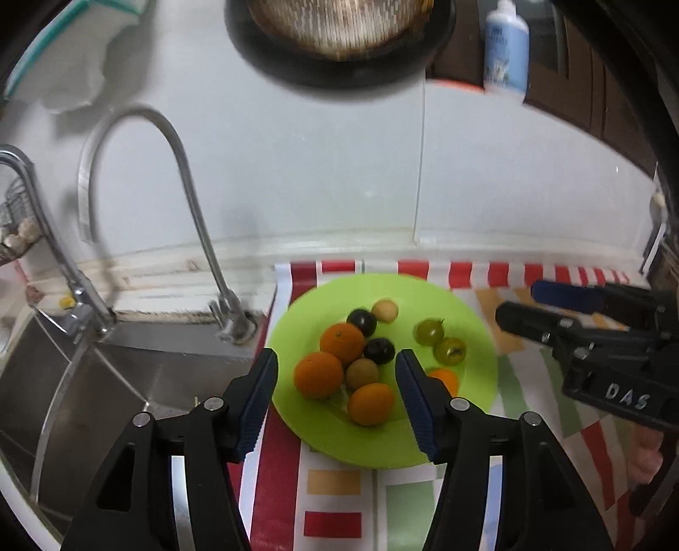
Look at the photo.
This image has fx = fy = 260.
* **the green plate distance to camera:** 7.2 inches.
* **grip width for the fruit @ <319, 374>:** 1.5 inches.
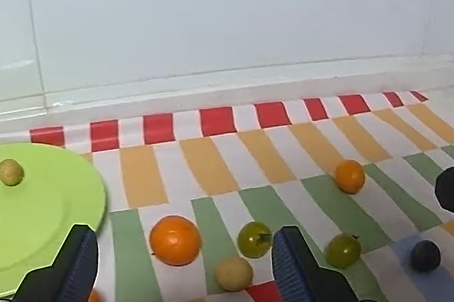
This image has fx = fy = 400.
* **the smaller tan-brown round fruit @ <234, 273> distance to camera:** 10.9 inches.
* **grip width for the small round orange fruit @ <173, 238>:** 1.5 inches.
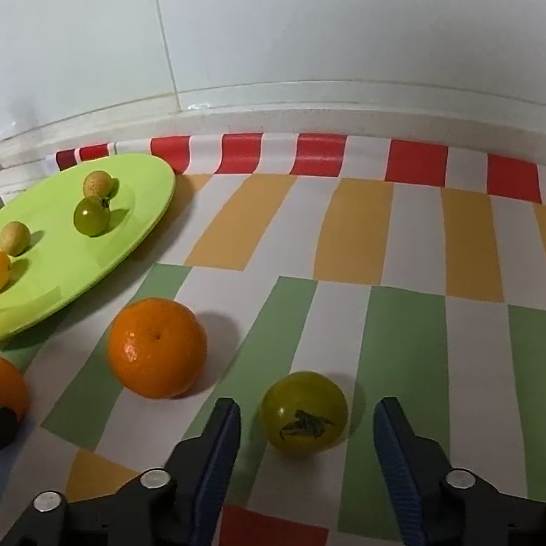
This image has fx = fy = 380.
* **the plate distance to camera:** 8.4 inches.
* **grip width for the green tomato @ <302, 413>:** 1.1 inches.
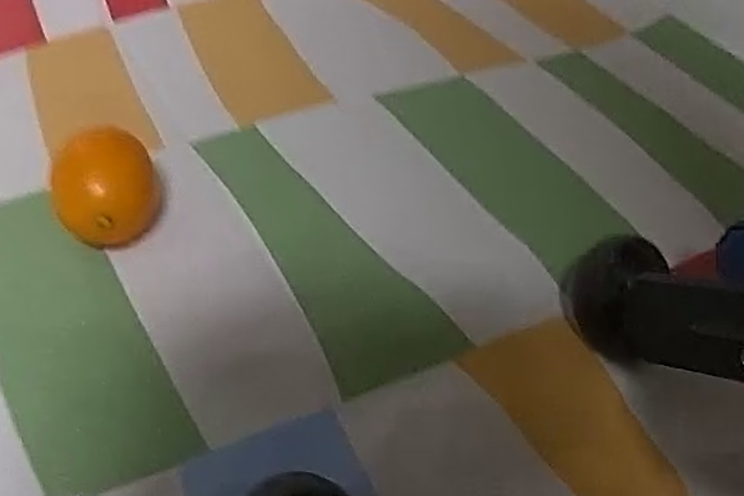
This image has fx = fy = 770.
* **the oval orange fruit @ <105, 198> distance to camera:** 7.8 inches.
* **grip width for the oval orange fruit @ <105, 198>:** 1.2 inches.
